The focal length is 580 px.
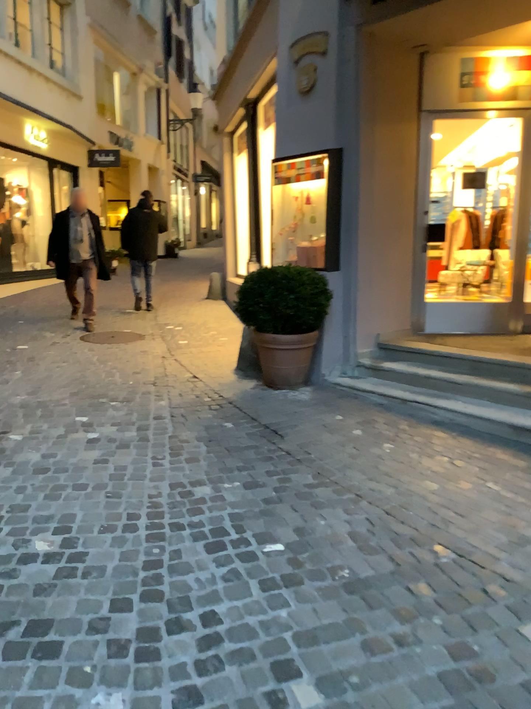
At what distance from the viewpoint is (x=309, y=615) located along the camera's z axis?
2.00 metres

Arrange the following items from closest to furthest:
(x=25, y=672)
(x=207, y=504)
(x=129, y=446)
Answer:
(x=25, y=672) < (x=207, y=504) < (x=129, y=446)

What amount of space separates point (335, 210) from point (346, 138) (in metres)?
0.56

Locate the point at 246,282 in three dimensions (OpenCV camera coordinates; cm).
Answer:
(-15, -51, 466)

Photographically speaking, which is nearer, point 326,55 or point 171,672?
point 171,672

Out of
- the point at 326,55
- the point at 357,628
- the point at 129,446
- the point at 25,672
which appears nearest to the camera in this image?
the point at 25,672

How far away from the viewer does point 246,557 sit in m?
2.35

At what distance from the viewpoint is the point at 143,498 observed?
2.82 meters

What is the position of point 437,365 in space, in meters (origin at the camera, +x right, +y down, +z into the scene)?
(1.36, 0.15, 4.60)

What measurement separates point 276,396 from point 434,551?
89.6 inches

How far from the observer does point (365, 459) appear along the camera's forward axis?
3.38m

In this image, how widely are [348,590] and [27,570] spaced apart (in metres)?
1.21

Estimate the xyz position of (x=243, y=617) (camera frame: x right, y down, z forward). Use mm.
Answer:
(-71, 916, 1978)

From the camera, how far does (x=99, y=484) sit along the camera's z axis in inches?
116

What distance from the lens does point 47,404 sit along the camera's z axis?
13.8 ft

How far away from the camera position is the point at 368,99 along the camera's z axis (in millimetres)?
4824

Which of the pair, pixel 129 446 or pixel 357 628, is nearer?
pixel 357 628

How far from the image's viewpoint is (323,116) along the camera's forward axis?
477 centimetres

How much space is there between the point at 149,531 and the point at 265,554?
0.52 m

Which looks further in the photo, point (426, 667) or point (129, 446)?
point (129, 446)

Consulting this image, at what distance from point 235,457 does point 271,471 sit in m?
0.28

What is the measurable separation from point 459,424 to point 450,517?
1307 millimetres

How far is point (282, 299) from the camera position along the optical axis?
449 centimetres
